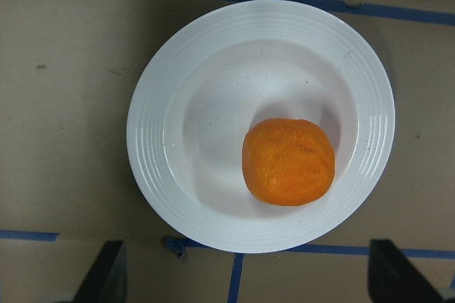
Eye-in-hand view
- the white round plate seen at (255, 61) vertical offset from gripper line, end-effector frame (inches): up by 3
